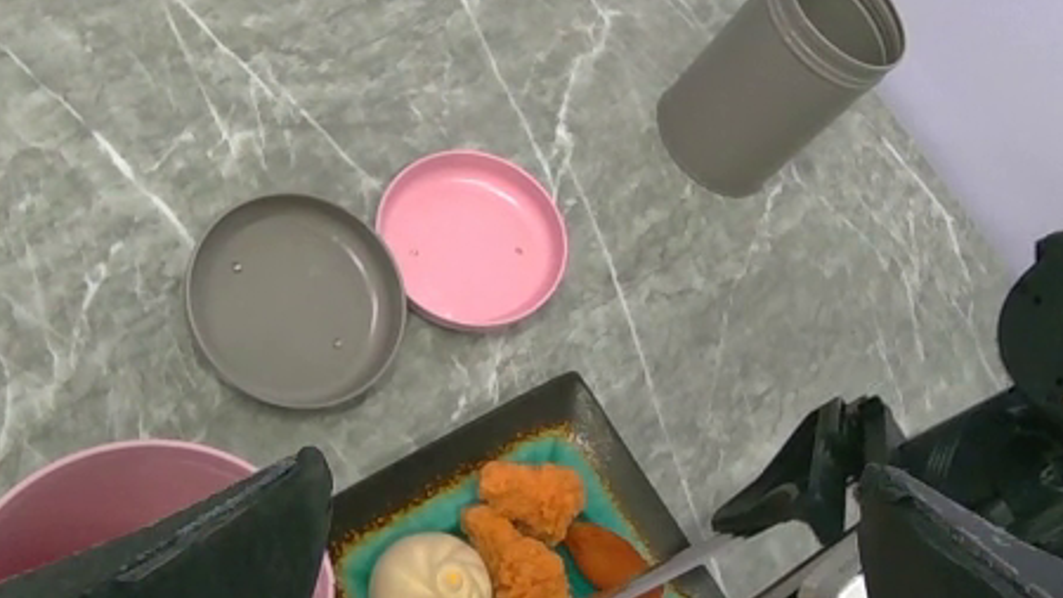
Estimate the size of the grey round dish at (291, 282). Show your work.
Real size: about 10.9 cm
Edge pixels: (187, 301), (405, 301)
Size in the image = 405 - 187 = 218 px
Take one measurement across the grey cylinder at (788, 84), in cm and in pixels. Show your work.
Real size: about 9.4 cm
Edge pixels: (729, 25), (827, 123)
Size in the image = sqrt((827 - 729)^2 + (123 - 25)^2) = 139 px
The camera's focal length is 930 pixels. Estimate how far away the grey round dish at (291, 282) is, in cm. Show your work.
Depth = focal length * real size / size in the image = 930 * 10.9 / 218 = 46.5 cm
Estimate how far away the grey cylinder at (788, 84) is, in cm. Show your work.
Depth = focal length * real size / size in the image = 930 * 9.4 / 139 = 62.9 cm
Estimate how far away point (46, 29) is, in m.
0.489
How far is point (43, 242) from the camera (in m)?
0.447
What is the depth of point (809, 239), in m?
0.741
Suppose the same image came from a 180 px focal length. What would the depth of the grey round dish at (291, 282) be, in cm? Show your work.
Depth = focal length * real size / size in the image = 180 * 10.9 / 218 = 9.0 cm
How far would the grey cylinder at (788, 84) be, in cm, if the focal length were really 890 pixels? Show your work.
Depth = focal length * real size / size in the image = 890 * 9.4 / 139 = 60.2 cm
